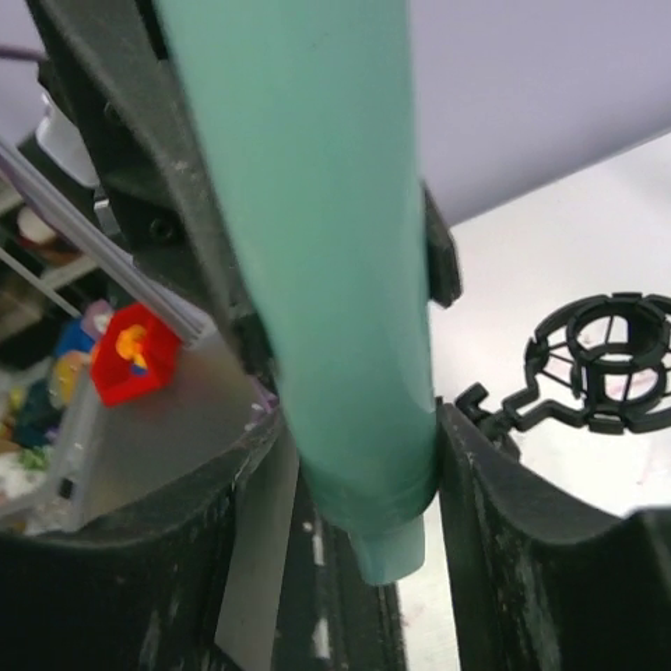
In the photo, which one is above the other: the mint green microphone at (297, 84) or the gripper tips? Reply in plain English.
In the photo, the mint green microphone at (297, 84) is above the gripper tips.

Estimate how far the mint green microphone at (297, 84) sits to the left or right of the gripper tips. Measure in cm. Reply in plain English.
The lateral move that lines the hand up with the mint green microphone at (297, 84) is 0.6 cm to the left.

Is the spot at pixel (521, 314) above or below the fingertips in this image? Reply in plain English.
In the image, the spot at pixel (521, 314) is above the fingertips.

